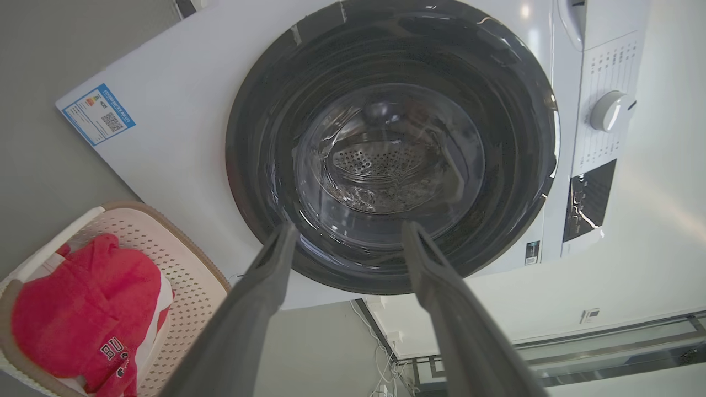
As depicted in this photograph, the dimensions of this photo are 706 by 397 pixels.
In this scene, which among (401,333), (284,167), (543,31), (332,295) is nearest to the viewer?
(543,31)

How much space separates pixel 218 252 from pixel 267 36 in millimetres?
414

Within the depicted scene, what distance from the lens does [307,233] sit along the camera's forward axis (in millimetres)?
462

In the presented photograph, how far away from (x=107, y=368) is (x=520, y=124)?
620mm

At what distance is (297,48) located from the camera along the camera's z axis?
306 mm

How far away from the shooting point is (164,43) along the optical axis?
334mm

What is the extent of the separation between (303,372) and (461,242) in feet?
2.19

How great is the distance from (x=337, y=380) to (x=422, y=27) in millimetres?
1121

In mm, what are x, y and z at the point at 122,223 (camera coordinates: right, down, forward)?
(-324, 46, 371)

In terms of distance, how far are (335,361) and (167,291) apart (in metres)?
0.77

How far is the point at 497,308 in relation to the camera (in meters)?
1.38

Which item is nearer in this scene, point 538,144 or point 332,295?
point 538,144

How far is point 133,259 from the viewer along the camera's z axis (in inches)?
15.04

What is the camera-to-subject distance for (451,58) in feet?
1.01

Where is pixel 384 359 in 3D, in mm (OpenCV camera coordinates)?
(180, 917, 1441)

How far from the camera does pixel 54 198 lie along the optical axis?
1.209 ft

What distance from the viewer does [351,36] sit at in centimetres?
30.1

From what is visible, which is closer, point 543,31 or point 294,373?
point 543,31

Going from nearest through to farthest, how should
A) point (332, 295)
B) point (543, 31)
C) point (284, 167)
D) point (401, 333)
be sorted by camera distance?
point (543, 31) < point (284, 167) < point (332, 295) < point (401, 333)

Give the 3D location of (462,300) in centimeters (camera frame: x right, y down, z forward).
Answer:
(2.8, 2.8, 6.8)

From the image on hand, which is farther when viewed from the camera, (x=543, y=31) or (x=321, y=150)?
(x=321, y=150)

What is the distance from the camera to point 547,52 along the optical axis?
312 millimetres

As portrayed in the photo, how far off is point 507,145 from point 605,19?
0.570 ft
